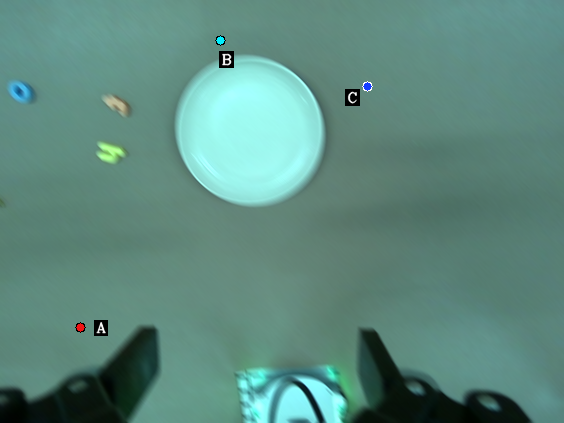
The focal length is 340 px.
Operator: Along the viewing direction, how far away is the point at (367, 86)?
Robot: Approx. 46.5 centimetres.
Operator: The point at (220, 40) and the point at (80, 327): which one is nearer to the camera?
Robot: The point at (220, 40).
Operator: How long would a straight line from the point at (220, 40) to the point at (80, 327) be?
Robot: Approx. 54.5 centimetres.
